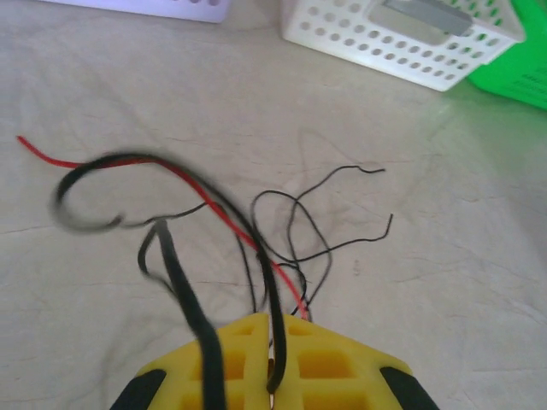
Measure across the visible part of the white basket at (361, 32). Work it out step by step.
Actual size: about 18.1 cm
Edges: (302, 45), (512, 45)
Size in the image = 512 - 302 = 210 px
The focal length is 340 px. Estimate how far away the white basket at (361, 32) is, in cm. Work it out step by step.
Distance from the camera = focal length * actual size / size in the image = 340 * 18.1 / 210 = 29.3 cm
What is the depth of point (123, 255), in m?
0.19
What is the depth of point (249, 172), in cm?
23.7
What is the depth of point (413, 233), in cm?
26.8
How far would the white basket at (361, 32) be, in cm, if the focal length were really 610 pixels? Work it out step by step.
Distance from the camera = focal length * actual size / size in the image = 610 * 18.1 / 210 = 52.6 cm
